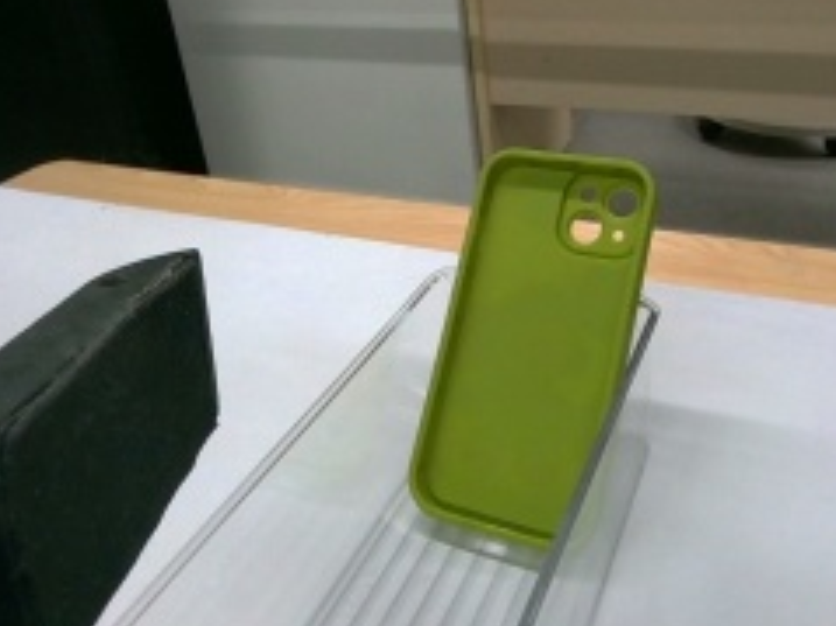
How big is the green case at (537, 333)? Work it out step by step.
Physical size ≈ 15.1 cm
Edges: (491, 531), (579, 157)
Size in the image = √((579 − 491)² + (531 − 157)²) = 384 px
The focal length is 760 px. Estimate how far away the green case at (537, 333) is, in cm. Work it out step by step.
Distance = focal length × physical size ÷ size in the image = 760 × 15.1 ÷ 384 = 29.9 cm
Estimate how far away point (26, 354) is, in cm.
6.8
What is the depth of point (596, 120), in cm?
230.8
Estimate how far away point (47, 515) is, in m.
0.063
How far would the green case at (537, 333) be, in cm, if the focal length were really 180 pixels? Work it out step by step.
Distance = focal length × physical size ÷ size in the image = 180 × 15.1 ÷ 384 = 7.1 cm
